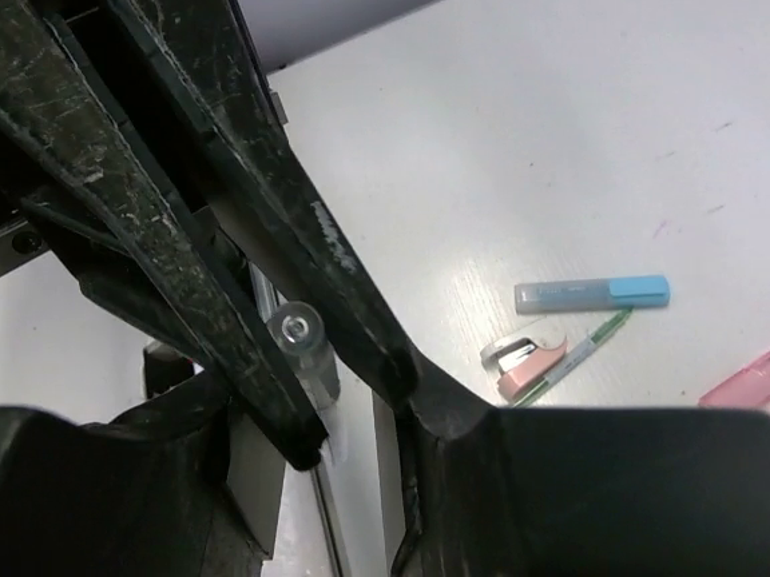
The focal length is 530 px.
| the pink eraser near (747, 389) horizontal side vs hand | right |
| the green highlighter L-R distance from jaws | 0.197 metres right |
| fingertip approach distance the green highlighter | 0.133 metres |
